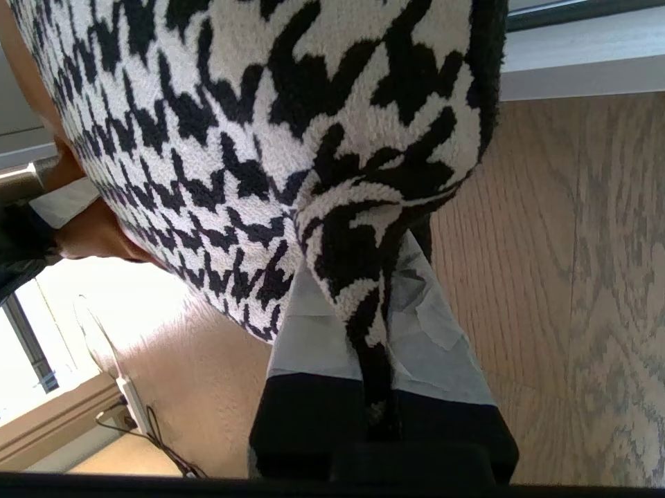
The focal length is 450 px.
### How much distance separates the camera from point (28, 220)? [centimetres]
34.1 centimetres

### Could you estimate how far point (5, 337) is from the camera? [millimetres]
1928 millimetres

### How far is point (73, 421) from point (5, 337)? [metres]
1.126 metres

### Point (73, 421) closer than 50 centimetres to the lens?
No

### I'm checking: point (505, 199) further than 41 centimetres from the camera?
No

